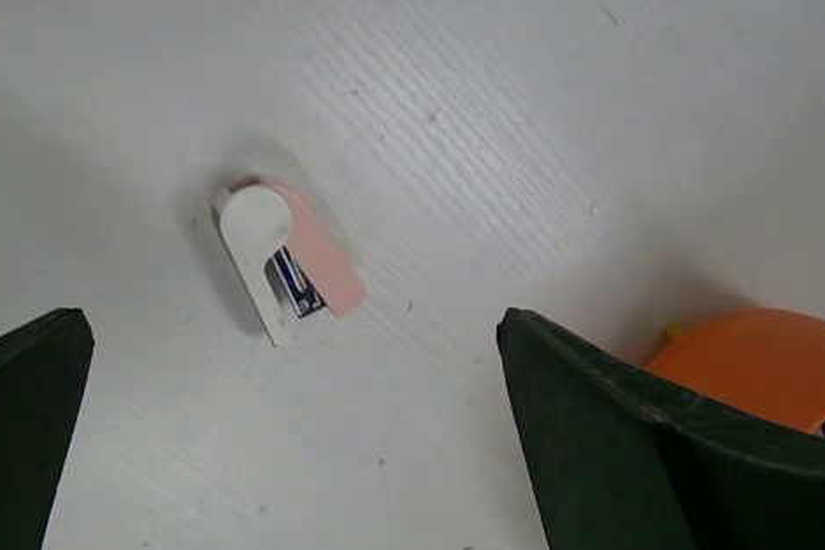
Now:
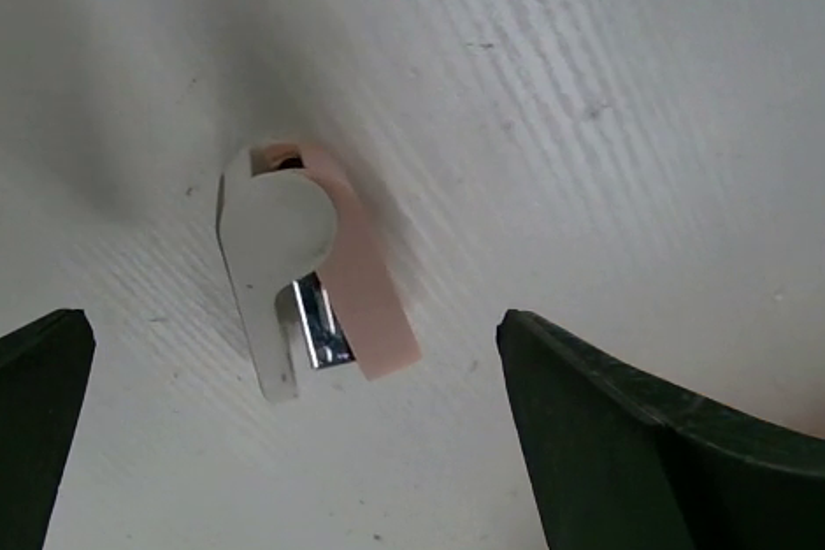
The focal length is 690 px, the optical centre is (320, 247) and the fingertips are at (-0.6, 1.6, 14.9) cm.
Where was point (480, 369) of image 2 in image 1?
[415, 309]
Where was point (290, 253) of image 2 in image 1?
[266, 236]
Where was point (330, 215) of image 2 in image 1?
[285, 208]
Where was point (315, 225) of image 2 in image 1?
[277, 215]
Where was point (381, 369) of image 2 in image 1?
[346, 310]
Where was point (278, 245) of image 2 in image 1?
[257, 232]
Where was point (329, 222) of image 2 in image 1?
[285, 212]
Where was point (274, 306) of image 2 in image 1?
[265, 275]
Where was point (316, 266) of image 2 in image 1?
[284, 241]
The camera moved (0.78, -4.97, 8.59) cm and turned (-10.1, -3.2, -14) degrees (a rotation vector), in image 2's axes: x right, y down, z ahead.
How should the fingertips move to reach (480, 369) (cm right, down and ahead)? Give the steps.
Match in image 1: (415, 309)
Lens distortion: small
With the camera's turn undone = (415, 309) rotated by (10.1, 3.2, 14) degrees = (451, 214)
Disparity in y = 214 - 369 = -155 px
Pixels from centre = 214 - 247 = -33 px
Depth = (focal length × move down - pixels from centre × move ahead) / disparity = (690 × (-4.97) - (-33) × 8.59) / (-155) = (-3429.3 - (-283.47)) / (-155) = -3145.83 / (-155) = 20.3 cm
Right of the camera = (x - centre x) × depth / focal length = (480 - 320) × 20.3 / 690 = 4.7 cm
Down from the camera = (y - centre y) × depth / focal length = (369 - 247) × 20.3 / 690 = 3.6 cm
From the fingertips = (right, down, depth) - fingertips = (4.7, 3.6, 20.3) - (-0.6, 1.6, 14.9) = (5.3, 2.0, 5.4) cm
Is that point where the fingertips would close? no
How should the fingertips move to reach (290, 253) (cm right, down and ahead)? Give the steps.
Match in image 1: (266, 236)
Lens distortion: small
With the camera's turn undone = (266, 236) rotated by (10.1, 3.2, 14) degrees = (323, 106)
Disparity in y = 106 - 253 = -147 px
Pixels from centre = 106 - 247 = -141 px
Depth = (focal length × move down - pixels from centre × move ahead) / disparity = (690 × (-4.97) - (-141) × 8.59) / (-147) = (-3429.3 - (-1211.19)) / (-147) = -2218.11 / (-147) = 15.1 cm
Right of the camera = (x - centre x) × depth / focal length = (290 - 320) × 15.1 / 690 = -0.7 cm
Down from the camera = (y - centre y) × depth / focal length = (253 - 247) × 15.1 / 690 = 0.1 cm
From the fingertips = (right, down, depth) - fingertips = (-0.7, 0.1, 15.1) - (-0.6, 1.6, 14.9) = (-0.1, -1.5, 0.2) cm
Is that point where the fingertips would close? maybe
